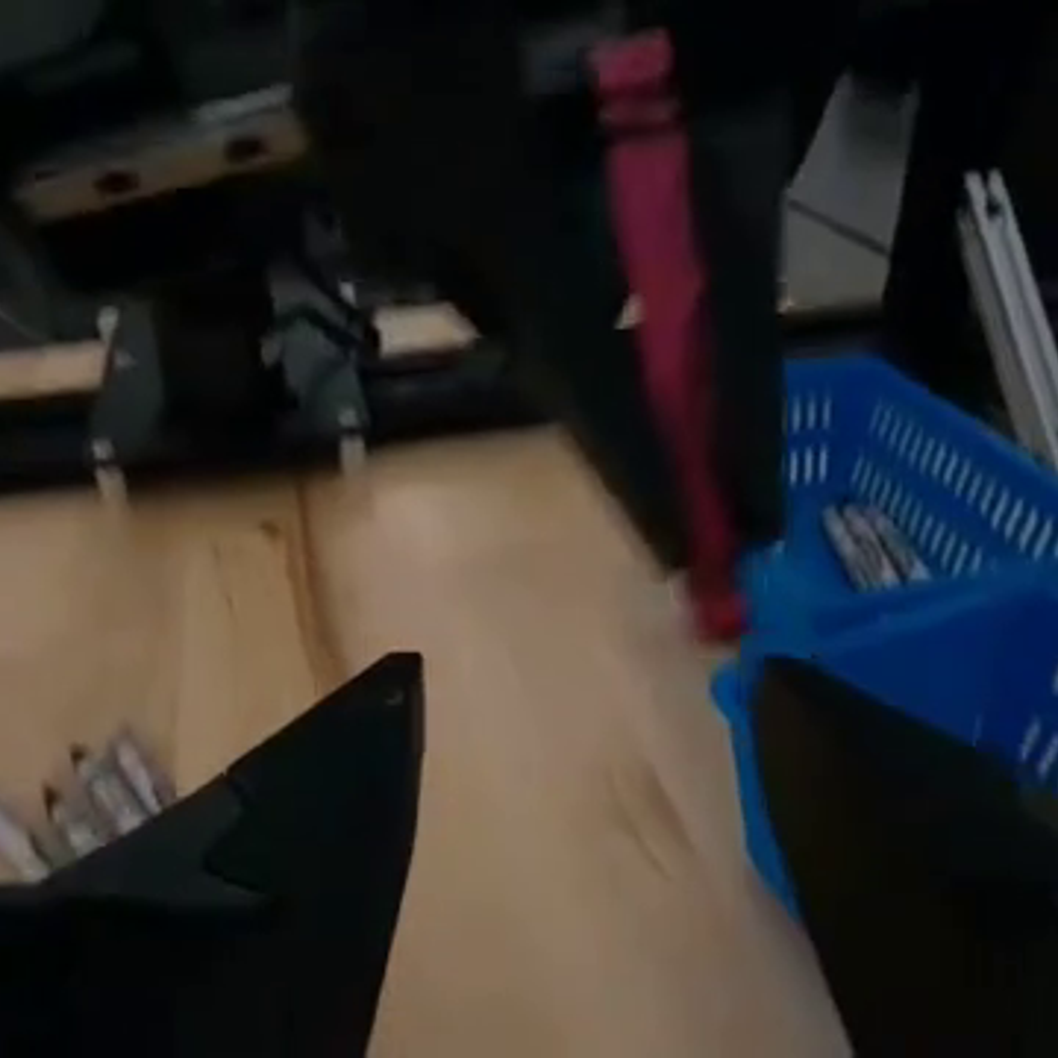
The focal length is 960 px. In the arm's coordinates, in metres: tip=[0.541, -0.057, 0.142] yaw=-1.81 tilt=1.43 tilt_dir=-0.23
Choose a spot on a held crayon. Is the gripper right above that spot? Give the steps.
Held crayon: at (659, 295)
Spot straight below the gripper: below the image
Gap right in the image: about 0.009 m
Gap up in the image: about 0.028 m
Image right, in the arm's axes = (cos(yaw), sin(yaw)) = (cos(-1.81), sin(-1.81)) = (-0.237, -0.972)
Image up, in the arm's axes = (-sin(yaw), cos(yaw)) = (0.972, -0.237)
Move = gap right * image right + gap up * image up = 0.009 * (-0.237, -0.972) + 0.028 * (0.972, -0.237) = (0.025, -0.015) m
New position = tip + move = (0.541, -0.057) + (0.025, -0.015) = (0.566, -0.072) m
Distance to move = sqrt(0.025^2 + (-0.015)^2) = 0.029 m
Lined up (within 0.02 m)? 0.029 >= 0.02, so no
